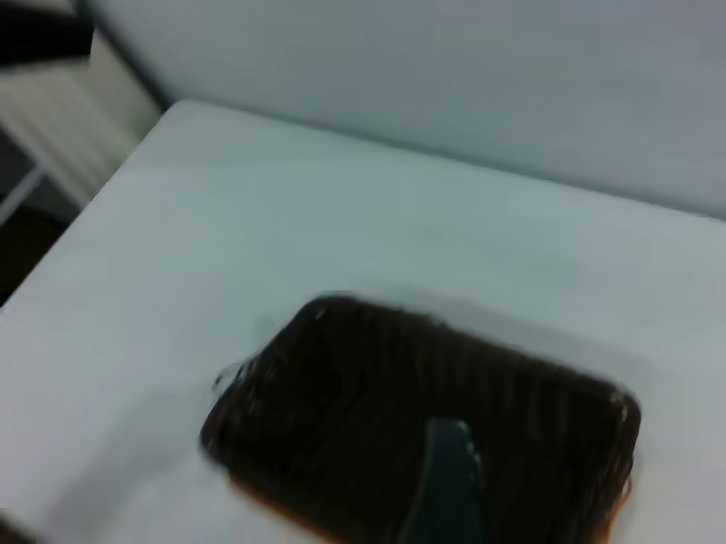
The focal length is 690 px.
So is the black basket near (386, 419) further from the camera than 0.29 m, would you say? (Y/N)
Y.

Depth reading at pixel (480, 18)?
About 0.645 m.

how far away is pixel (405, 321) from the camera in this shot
About 0.607 m.

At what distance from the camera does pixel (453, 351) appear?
About 0.585 m.

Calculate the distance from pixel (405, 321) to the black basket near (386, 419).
About 0.114 m.

